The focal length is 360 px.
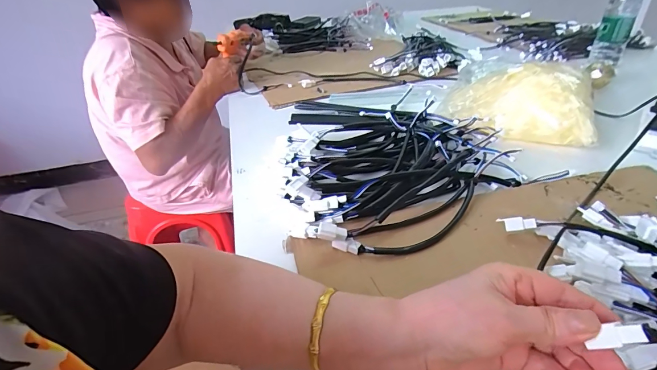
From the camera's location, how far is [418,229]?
421 mm

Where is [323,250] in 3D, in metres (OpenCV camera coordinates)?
(-0.005, 0.073, 0.394)

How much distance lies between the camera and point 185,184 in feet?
3.19

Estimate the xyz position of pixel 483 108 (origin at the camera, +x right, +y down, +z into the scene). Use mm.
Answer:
(272, -135, 630)

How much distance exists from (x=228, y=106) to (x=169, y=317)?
2.356ft

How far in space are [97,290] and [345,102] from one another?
637 millimetres

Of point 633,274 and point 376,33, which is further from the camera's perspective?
point 376,33

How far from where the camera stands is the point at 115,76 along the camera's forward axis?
0.75 meters

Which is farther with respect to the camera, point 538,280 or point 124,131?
point 124,131

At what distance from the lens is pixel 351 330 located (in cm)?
23.7

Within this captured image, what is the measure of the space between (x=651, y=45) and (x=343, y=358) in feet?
4.52

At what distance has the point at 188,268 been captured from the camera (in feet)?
0.88

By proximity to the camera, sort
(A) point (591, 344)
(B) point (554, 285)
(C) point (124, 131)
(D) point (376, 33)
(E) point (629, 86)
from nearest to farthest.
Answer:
1. (A) point (591, 344)
2. (B) point (554, 285)
3. (C) point (124, 131)
4. (E) point (629, 86)
5. (D) point (376, 33)

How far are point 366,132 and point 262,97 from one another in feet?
1.17

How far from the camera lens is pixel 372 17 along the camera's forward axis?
1.40 m

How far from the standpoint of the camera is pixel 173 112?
2.710 ft

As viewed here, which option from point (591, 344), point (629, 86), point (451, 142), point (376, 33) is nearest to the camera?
point (591, 344)

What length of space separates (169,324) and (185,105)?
67.4cm

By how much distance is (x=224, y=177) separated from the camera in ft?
3.37

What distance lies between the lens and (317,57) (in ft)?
3.77

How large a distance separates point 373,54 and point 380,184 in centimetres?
71.5

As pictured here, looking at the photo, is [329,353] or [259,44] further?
[259,44]

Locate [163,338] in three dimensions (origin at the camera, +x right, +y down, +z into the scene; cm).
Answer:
(-11.5, 10.7, 25.0)
